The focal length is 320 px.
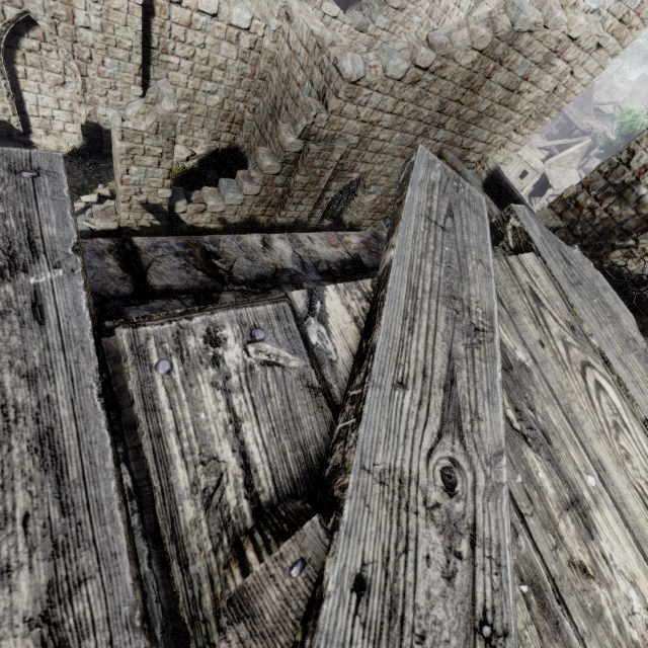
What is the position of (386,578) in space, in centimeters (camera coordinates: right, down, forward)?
(15, 61, 78)

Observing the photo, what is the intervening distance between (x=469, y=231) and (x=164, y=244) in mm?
1636

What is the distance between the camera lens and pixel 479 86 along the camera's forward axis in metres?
11.3

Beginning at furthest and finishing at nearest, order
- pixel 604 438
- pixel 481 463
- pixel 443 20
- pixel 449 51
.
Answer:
pixel 443 20 → pixel 449 51 → pixel 604 438 → pixel 481 463

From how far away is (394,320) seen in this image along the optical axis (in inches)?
46.8

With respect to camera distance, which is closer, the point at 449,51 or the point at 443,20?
the point at 449,51

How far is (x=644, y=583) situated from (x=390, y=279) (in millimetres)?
1654

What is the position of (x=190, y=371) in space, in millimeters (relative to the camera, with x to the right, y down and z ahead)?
(-392, 139, 955)

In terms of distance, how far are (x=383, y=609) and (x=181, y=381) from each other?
760 millimetres

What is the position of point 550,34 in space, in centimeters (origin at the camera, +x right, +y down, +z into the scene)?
(731, -934, 1047)

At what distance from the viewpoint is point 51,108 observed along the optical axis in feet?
37.8

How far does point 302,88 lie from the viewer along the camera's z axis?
1093 cm

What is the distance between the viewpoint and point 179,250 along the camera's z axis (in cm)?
176

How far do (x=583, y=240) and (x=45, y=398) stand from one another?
11398mm

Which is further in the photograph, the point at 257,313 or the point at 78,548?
the point at 257,313

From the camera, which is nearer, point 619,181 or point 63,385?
point 63,385

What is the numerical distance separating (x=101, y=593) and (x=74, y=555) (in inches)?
3.8

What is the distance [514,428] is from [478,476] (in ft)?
1.65

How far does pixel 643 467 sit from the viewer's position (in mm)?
1663

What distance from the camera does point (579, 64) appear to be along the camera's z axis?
11.9 metres

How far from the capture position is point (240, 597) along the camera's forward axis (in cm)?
69

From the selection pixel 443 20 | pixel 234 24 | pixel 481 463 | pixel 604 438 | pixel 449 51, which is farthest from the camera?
pixel 443 20

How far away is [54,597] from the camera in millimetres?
632
